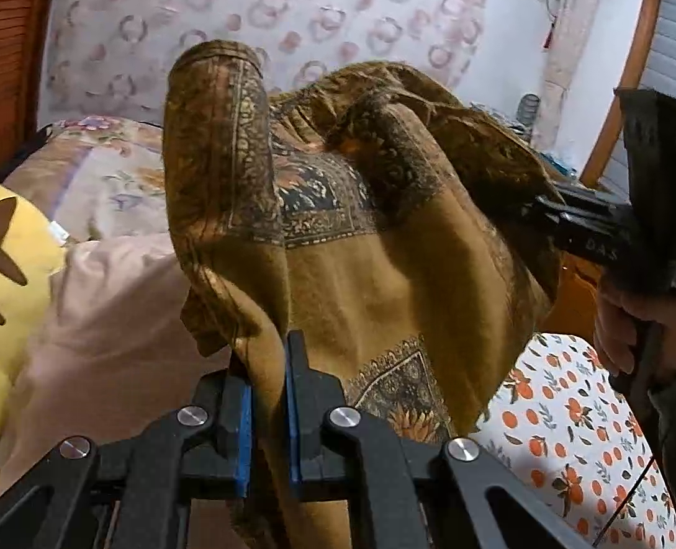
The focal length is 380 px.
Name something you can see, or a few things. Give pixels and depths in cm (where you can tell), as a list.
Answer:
- pink pillow (118, 317)
- orange-print sheet (584, 448)
- mustard-brown patterned garment (379, 230): 16.1 cm

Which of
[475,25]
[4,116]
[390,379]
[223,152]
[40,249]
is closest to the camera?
[223,152]

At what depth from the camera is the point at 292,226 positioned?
0.13 m

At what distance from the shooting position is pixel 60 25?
1175mm

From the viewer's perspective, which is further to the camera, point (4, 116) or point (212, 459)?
point (4, 116)

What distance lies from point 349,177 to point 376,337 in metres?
0.07

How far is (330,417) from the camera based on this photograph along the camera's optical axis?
78 mm

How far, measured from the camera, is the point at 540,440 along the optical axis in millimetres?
297

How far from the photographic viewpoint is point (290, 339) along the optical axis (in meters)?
0.11

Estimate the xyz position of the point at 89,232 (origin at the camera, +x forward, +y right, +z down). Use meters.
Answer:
(0.591, -0.447, -0.072)

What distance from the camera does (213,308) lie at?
0.308 feet

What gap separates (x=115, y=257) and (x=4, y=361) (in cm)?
21.2

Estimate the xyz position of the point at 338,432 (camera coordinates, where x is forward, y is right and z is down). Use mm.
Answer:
(75, 1, 33)

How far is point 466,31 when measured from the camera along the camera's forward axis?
171.5cm

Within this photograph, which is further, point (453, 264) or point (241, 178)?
point (453, 264)

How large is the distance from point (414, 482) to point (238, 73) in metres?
0.11

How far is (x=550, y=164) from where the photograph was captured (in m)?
1.73

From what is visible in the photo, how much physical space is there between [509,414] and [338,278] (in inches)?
10.58
